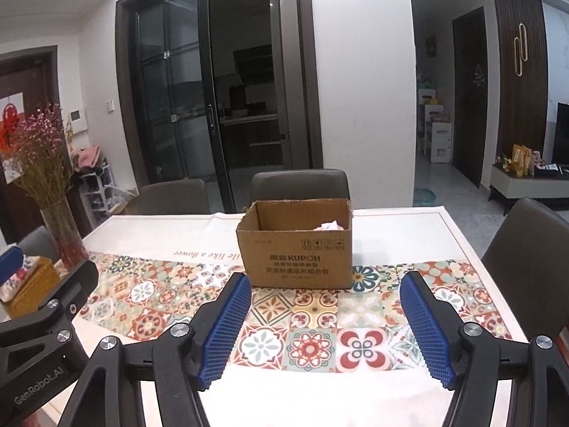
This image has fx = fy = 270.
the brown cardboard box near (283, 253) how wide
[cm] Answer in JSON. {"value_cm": 22.3}
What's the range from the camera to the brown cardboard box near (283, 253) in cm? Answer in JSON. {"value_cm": 51.9}
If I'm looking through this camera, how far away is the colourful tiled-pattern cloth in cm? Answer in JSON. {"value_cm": 45.6}
